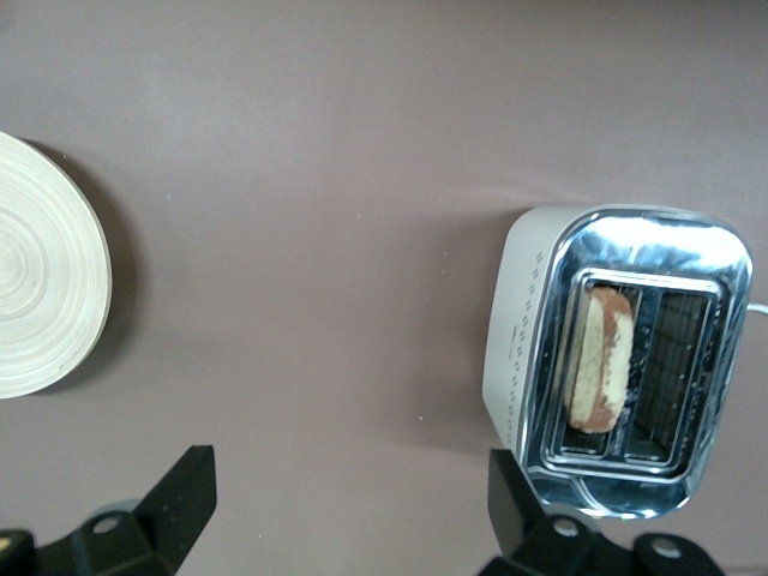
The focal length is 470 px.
gripper-frame in-plane fingertip move to the toaster seen at (527, 325):
13 centimeters right and 1 centimeter up
